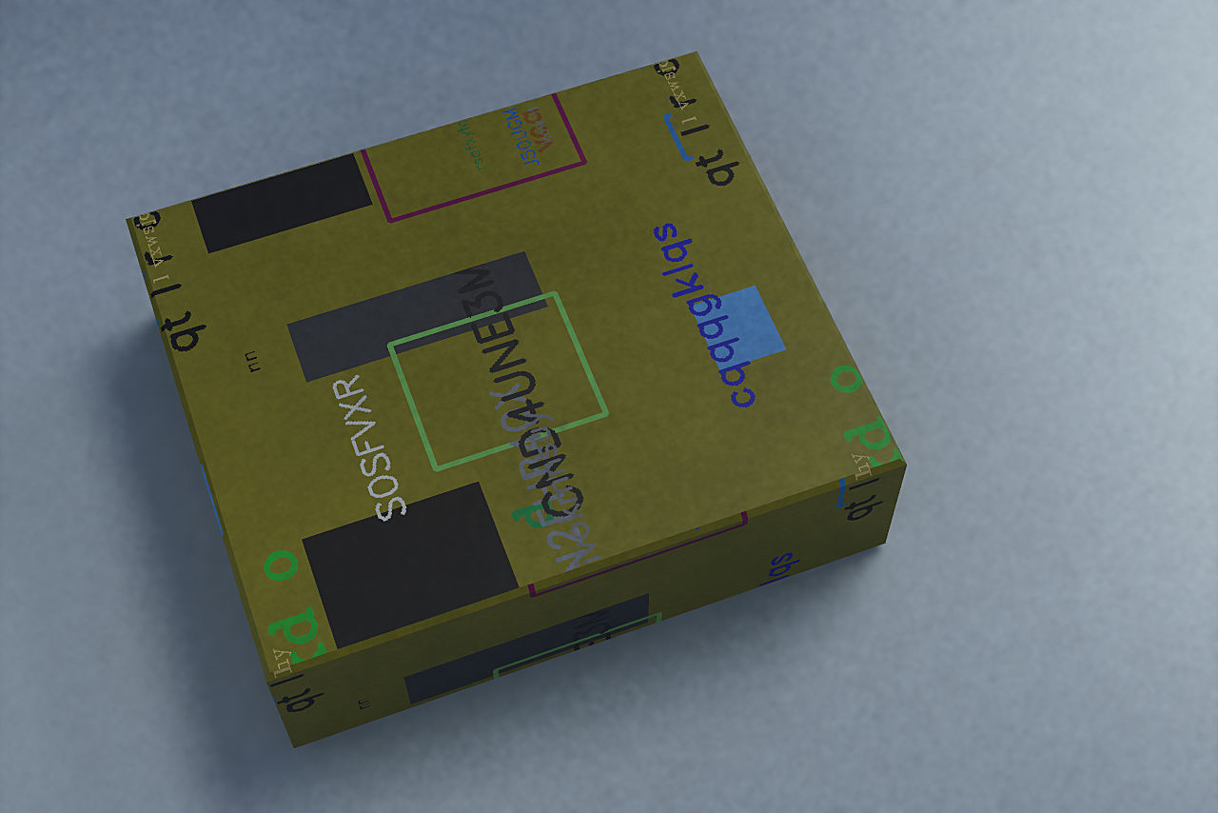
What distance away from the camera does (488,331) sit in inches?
10.47

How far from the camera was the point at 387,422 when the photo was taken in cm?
25.9

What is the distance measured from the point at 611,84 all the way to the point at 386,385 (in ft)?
0.195

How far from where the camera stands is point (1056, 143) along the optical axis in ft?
1.027

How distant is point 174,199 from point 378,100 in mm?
37

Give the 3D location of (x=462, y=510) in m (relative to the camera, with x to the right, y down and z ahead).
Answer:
(-0.019, 0.013, 0.252)

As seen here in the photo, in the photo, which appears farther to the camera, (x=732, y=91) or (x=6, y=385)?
(x=732, y=91)

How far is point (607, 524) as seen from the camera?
251 millimetres

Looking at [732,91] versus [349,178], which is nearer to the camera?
[349,178]

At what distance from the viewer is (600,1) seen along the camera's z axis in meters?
0.328

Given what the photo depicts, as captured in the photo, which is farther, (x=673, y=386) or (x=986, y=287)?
(x=986, y=287)

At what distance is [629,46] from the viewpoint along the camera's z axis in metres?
0.323

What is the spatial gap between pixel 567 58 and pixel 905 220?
0.063 m

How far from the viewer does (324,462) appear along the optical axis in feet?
0.840

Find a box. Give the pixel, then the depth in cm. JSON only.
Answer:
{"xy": [509, 392], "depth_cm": 26.1}

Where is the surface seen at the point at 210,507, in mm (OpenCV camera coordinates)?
(-57, 15, 281)

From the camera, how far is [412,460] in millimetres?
256
